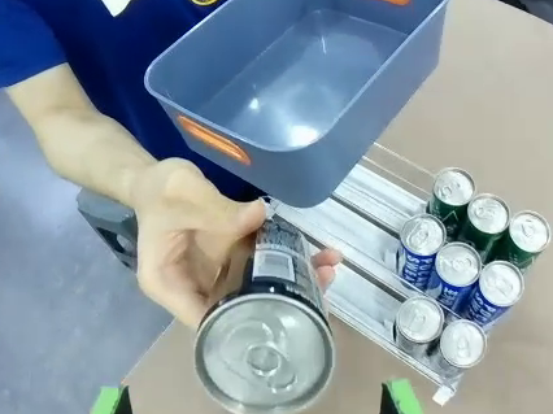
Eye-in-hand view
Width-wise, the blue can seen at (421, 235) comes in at 4 centimetres.
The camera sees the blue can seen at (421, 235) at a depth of 51 centimetres.
